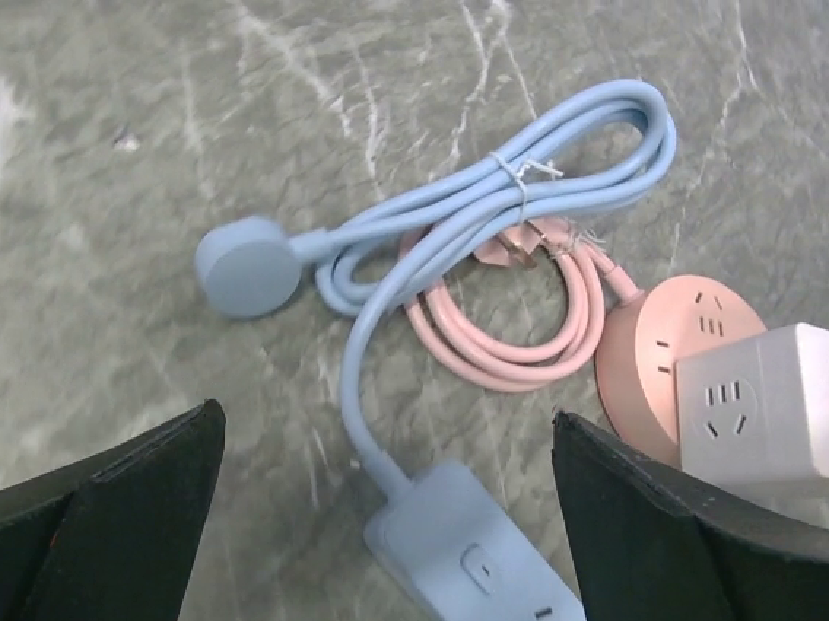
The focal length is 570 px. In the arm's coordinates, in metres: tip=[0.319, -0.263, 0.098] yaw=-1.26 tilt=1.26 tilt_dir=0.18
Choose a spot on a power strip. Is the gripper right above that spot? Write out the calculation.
Power strip: pixel (445, 540)
Spot straight below the gripper: (315, 466)
Error right in the picture ≈ 0.043 m
Error up in the picture ≈ -0.026 m
Picture right, in the arm's axes = (cos(yaw), sin(yaw)) = (cos(-1.26), sin(-1.26)) = (0.306, -0.952)
Picture up, in the arm's axes = (-sin(yaw), cos(yaw)) = (0.952, 0.306)
Move = error right × picture right + error up × picture up = 0.043 × (0.306, -0.952) + (-0.026) × (0.952, 0.306) = (-0.012, -0.049) m
Goal = tip + move = (0.319, -0.263) + (-0.012, -0.049) = (0.307, -0.312) m
Distance to move = √((-0.012)² + (-0.049)²) = 0.050 m
Lined up (within 0.02 m)? 0.050 ≥ 0.02, so no
